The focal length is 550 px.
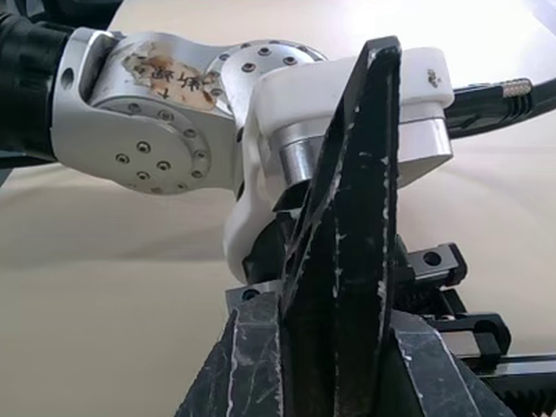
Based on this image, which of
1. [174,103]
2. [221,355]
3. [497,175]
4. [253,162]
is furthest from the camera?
[497,175]

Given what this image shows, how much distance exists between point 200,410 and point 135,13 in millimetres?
563

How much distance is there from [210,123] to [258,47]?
40 millimetres

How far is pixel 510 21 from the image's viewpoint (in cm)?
50.4

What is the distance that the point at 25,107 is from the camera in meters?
0.223

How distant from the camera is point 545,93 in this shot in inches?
6.11

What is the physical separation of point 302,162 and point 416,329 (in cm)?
6.6

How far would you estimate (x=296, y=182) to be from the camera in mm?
136

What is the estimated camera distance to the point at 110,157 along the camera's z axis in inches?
9.16

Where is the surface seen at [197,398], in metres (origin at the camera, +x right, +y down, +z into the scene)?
(-0.010, 0.024, 0.066)

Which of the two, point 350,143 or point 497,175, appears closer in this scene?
point 350,143

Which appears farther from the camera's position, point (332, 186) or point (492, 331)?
point (492, 331)

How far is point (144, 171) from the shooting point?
237mm

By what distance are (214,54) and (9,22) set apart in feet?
0.275

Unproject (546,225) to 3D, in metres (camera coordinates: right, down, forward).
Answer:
(0.131, 0.008, 0.262)

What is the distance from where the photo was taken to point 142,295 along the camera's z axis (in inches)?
9.30

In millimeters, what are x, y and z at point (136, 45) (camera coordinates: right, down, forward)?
(-57, -66, 229)

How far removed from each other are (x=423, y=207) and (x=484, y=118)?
4.99 inches

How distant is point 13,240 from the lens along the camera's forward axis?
0.887 feet

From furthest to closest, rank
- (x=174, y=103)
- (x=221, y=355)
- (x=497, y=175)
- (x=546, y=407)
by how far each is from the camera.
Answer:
(x=497, y=175) → (x=174, y=103) → (x=546, y=407) → (x=221, y=355)

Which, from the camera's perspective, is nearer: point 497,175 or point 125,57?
point 125,57

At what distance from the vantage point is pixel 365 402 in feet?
0.259
